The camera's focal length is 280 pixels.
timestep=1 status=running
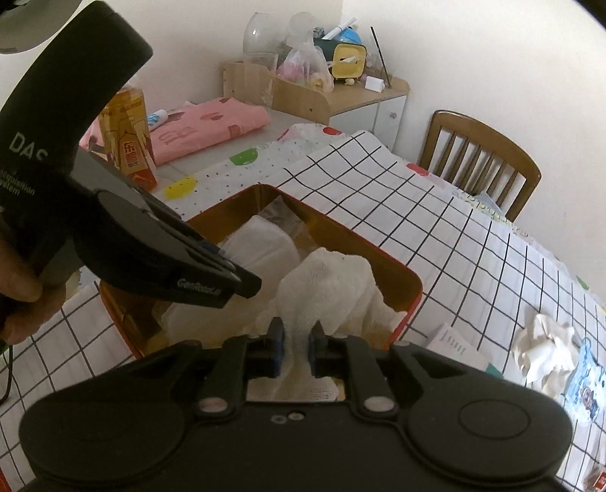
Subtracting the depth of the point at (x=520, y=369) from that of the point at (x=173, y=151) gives 19.6 cm.
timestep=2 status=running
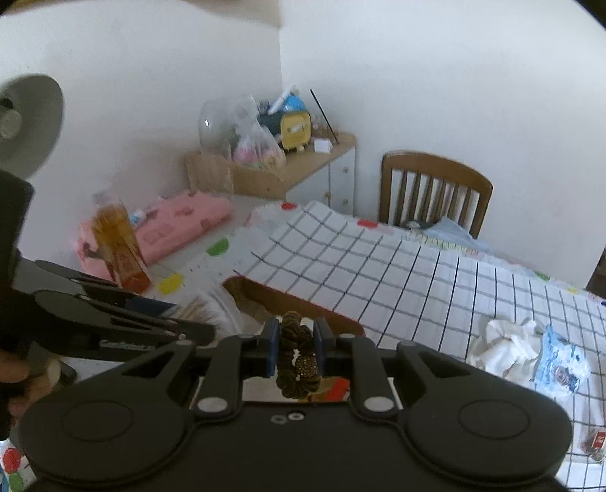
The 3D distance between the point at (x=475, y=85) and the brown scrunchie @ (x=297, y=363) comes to 111.2 cm.
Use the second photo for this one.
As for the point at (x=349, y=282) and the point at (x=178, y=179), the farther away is the point at (x=178, y=179).
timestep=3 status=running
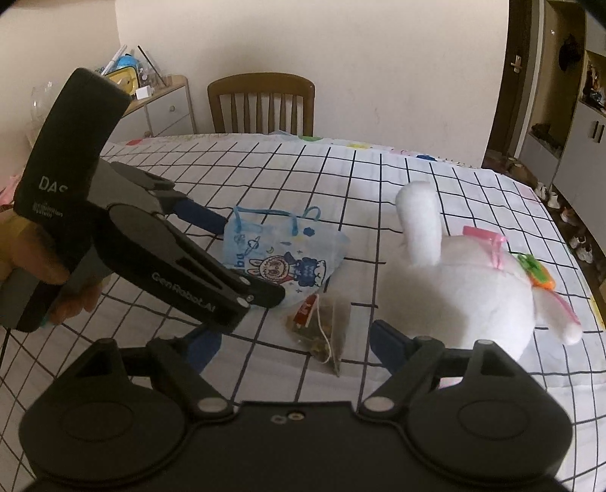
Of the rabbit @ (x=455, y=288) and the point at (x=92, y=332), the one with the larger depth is the point at (x=92, y=332).
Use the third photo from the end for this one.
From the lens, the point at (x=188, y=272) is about 9.8 cm away.
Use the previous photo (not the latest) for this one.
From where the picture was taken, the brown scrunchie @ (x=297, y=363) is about 12.1 cm away.
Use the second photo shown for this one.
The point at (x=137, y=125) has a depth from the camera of 59.7 cm.
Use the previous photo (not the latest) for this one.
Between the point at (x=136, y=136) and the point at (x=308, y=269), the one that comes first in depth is the point at (x=308, y=269).
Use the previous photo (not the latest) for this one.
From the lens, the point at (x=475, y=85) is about 72.6 cm away.
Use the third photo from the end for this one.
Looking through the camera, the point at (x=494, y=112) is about 72.0 cm away.
